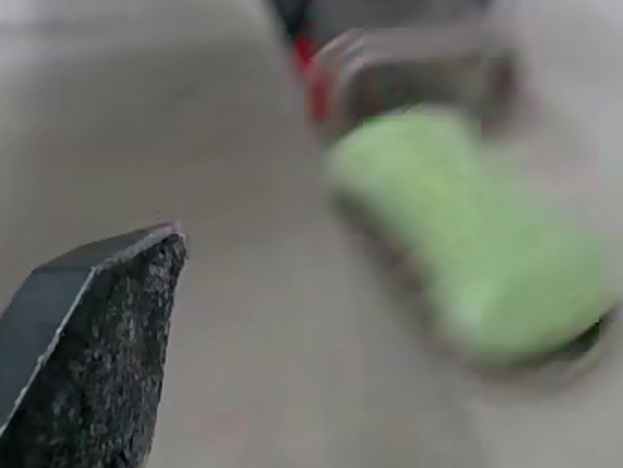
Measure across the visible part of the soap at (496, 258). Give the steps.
Actual span ≈ 8.7 cm
Edges: (387, 114), (566, 349)
Span in pixels = √((566 - 387)² + (349 - 114)²) = 295 px
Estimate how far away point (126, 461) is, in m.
0.076
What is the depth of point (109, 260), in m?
0.078
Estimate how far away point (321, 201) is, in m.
0.235
